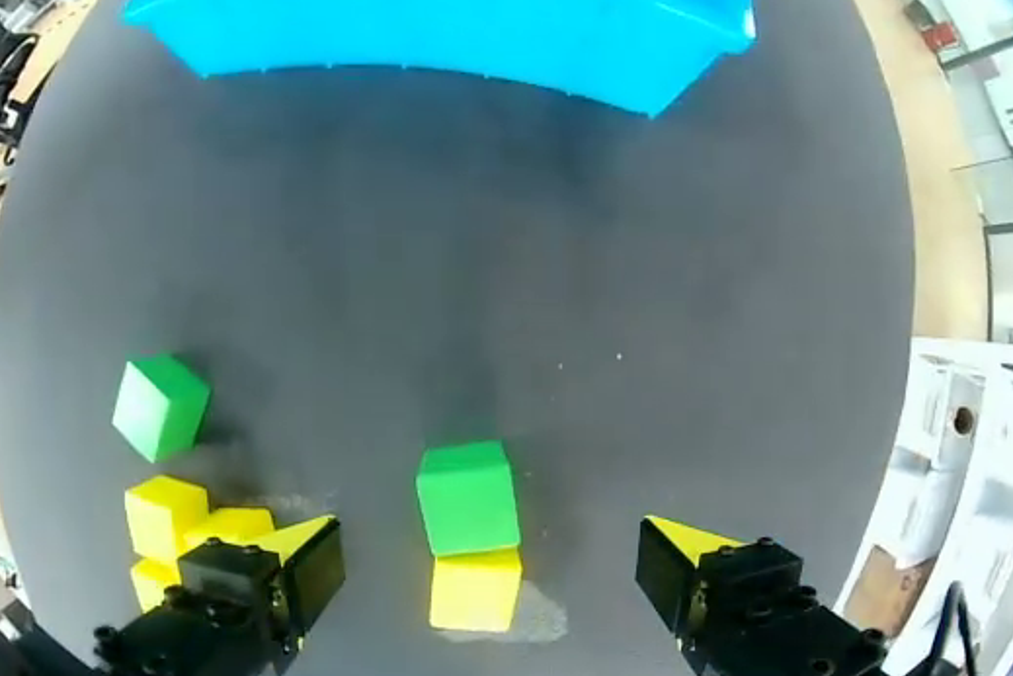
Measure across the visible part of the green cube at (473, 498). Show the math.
True span ≈ 2.9 cm
Edges: (420, 505), (513, 493)
Span in the image = √((513 − 420)² + (505 − 493)²) = 94 px
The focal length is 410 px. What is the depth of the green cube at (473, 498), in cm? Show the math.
Depth = focal length × true span ÷ span in the image = 410 × 2.9 ÷ 94 = 12.6 cm
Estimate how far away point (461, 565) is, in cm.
12.3
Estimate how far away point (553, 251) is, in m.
0.143
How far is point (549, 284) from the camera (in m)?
0.144
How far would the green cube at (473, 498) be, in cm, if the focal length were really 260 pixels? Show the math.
Depth = focal length × true span ÷ span in the image = 260 × 2.9 ÷ 94 = 8.0 cm
